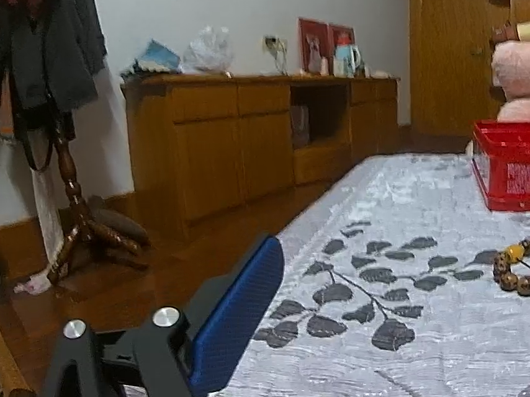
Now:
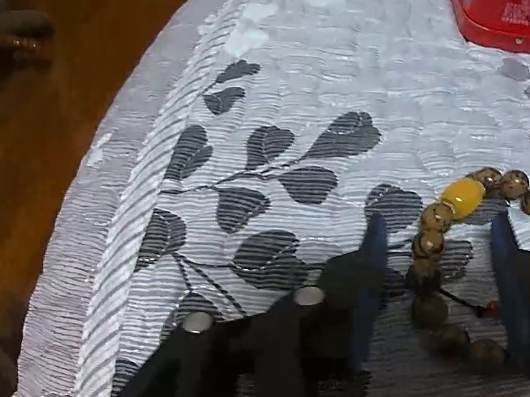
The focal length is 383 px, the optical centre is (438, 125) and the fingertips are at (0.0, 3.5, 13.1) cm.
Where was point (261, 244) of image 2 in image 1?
[374, 271]
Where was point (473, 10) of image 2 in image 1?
[491, 192]
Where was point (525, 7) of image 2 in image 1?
[519, 181]
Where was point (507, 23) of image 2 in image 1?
[512, 194]
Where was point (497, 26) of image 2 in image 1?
[506, 197]
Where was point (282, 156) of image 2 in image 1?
[385, 249]
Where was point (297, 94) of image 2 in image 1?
[392, 231]
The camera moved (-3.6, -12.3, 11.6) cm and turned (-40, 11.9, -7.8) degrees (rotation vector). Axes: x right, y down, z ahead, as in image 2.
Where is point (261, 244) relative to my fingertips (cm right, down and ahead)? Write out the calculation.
In image 1: (374, 271)
Lens distortion: significant, but it mostly cancels in the depth
Without the rotation = (374, 271) rotated by (40, -11.9, 7.8) degrees = (284, -25)
Shift in y = -25 - 244 = -269 px
Pixels from centre = -25 - 125 = -150 px
Depth = (focal length * move down - pixels from centre * move ahead) / shift = (383 * (-12.3) - (-150) * 11.6) / (-269) = (-4710.9 - (-1740)) / (-269) = -2970.9 / (-269) = 11.0 cm
Right of the camera ~ -5.7 cm
Down from the camera ~ 3.8 cm
Offset = (right, down, depth) - fingertips = (-5.7, 3.8, 11.0) - (0.0, 3.5, 13.1) = (-5.7, 0.3, -2.1) cm
Between the fingers? no
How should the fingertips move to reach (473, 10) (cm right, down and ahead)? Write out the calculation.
In image 1: (491, 192)
Lens distortion: small
Without the rotation = (491, 192) rotated by (40, -11.9, 7.8) degrees = (419, -95)
Shift in y = -95 - 10 = -105 px
Pixels from centre = -95 - 125 = -220 px
Depth = (focal length * move down - pixels from centre * move ahead) / shift = (383 * (-12.3) - (-220) * 11.6) / (-105) = (-4710.9 - (-2552)) / (-105) = -2158.9 / (-105) = 20.6 cm
Right of the camera ~ 1.9 cm
Down from the camera ~ -6.4 cm
Offset = (right, down, depth) - fingertips = (1.9, -6.4, 20.6) - (0.0, 3.5, 13.1) = (1.9, -9.9, 7.5) cm
Between the fingers? no
